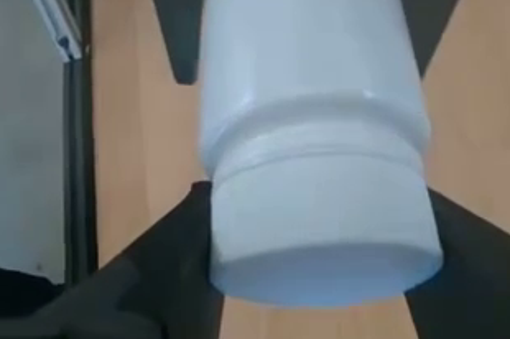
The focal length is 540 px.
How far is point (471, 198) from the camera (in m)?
0.353
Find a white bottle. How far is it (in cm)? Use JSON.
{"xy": [316, 132], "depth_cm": 7.8}
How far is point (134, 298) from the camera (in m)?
0.063
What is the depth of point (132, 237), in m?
0.420
